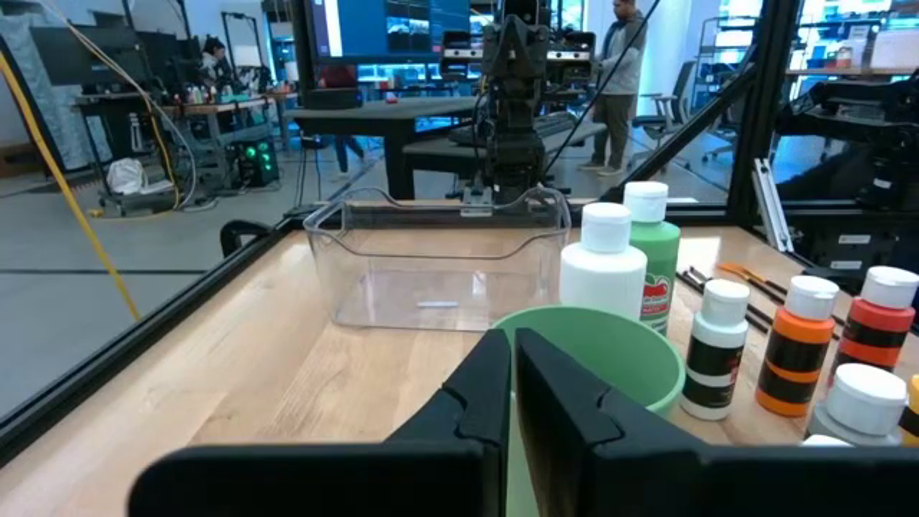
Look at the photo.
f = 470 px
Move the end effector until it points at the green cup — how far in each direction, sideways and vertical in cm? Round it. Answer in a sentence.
The planar move that aligns the end effector with the green cup is 7 centimetres right and 6 centimetres down.
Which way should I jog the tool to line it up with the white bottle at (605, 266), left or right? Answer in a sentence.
To grasp the white bottle at (605, 266), the jaws have to slide right.
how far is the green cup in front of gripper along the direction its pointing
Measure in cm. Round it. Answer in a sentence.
The approach depth from the fingertips to the green cup is about 10 centimetres.
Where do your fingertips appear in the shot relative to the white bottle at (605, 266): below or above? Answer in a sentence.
The fingertips appear below the white bottle at (605, 266) in the shot.
